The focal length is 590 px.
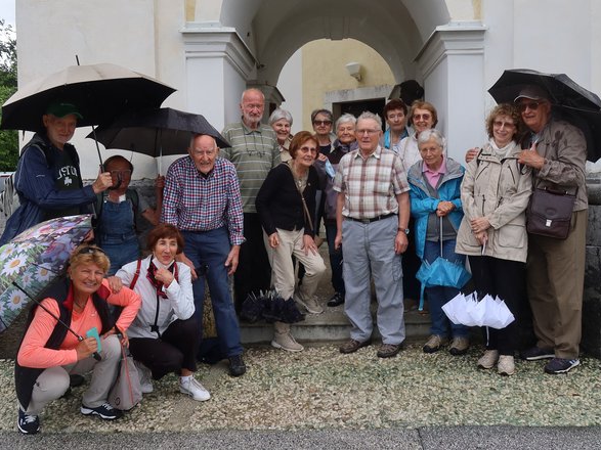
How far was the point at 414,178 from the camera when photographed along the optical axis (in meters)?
4.42

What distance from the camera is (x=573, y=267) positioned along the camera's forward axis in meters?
4.01

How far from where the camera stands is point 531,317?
4.42 meters

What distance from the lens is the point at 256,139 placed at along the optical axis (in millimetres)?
4618

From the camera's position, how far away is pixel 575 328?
4.05 meters

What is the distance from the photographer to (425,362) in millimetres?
4237

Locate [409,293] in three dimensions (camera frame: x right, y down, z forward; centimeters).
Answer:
(89, 56, 483)

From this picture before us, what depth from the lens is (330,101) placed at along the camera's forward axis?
13911 mm

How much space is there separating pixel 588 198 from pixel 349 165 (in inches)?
67.1

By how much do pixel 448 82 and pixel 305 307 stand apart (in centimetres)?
220

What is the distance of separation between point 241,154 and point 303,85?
983cm

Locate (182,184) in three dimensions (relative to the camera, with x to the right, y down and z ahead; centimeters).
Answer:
(-82, -28, 406)

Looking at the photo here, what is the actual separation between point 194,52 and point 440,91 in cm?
212

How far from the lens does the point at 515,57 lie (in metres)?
4.78

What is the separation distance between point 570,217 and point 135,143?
3.07 metres

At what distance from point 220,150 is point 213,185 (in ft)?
2.08

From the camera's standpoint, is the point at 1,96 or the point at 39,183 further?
the point at 1,96

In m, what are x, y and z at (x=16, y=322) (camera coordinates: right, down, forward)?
(-2.20, 0.76, 4.51)

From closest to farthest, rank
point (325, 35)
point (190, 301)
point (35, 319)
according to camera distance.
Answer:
point (35, 319), point (190, 301), point (325, 35)

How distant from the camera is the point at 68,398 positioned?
3759 mm

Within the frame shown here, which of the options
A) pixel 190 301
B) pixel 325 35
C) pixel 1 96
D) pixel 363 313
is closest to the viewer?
pixel 190 301

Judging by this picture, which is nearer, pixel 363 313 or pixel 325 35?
pixel 363 313
